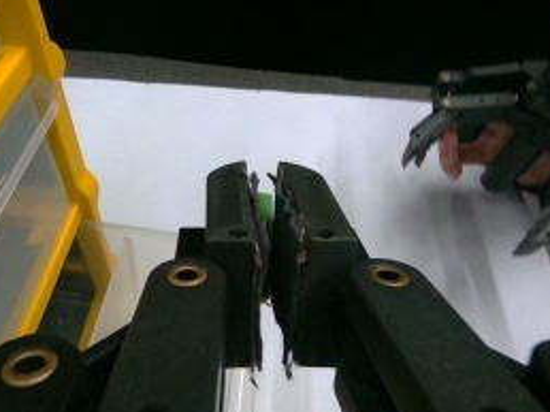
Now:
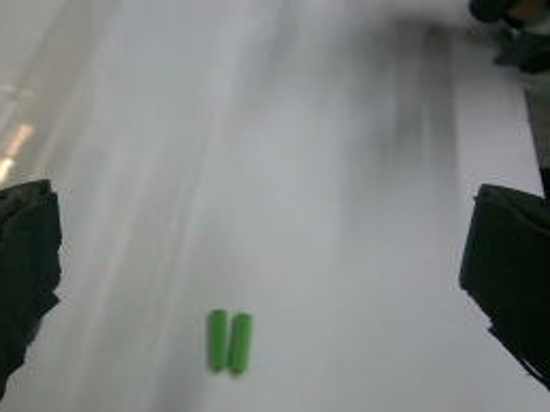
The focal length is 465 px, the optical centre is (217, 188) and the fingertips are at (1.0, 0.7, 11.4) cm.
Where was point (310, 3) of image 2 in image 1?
[358, 189]
